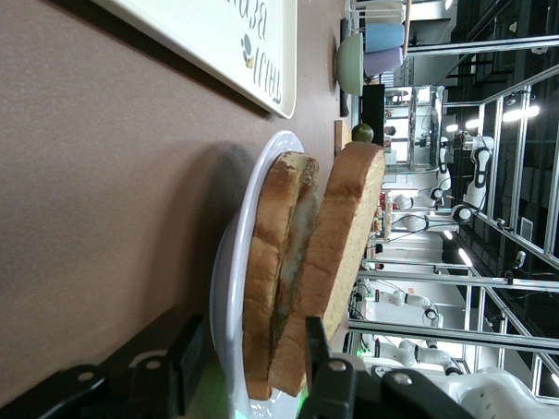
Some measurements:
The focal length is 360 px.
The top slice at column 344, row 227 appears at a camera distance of 7.1 inches.
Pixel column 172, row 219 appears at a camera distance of 6.6 inches.
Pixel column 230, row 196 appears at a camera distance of 9.2 inches.
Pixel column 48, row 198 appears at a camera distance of 4.0 inches.
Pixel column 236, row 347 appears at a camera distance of 6.3 inches.
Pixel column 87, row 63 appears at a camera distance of 4.5 inches.
